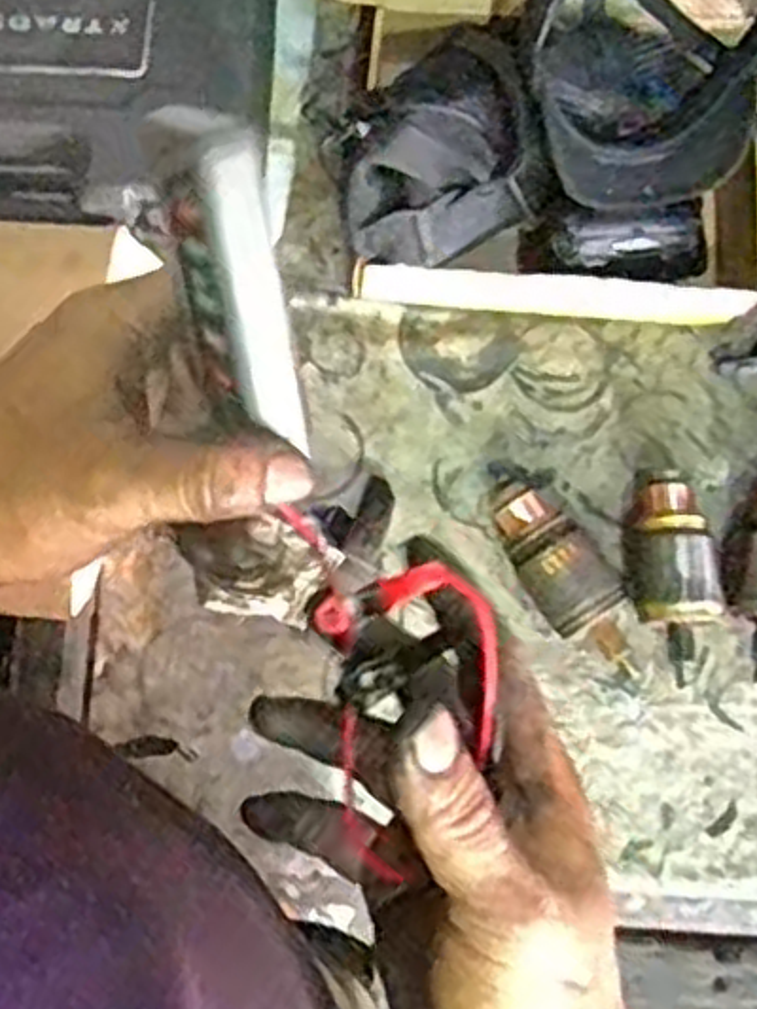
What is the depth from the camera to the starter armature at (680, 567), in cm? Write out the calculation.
Edge pixels: (656, 475), (688, 685)
Physical size across the view ≈ 13.9 cm
Size in the image = √((688 − 656)² + (685 − 475)²) = 212 px
Focal length ≈ 1170 px
Depth = focal length × physical size / size in the image = 1170 × 13.9 / 212 = 76.7 cm
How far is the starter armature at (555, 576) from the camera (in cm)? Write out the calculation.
Edge pixels: (496, 478), (637, 677)
Physical size across the view ≈ 15.8 cm
Size in the image = √((637 − 496)² + (677 − 478)²) = 244 px
Depth = focal length × physical size / size in the image = 1170 × 15.8 / 244 = 75.8 cm
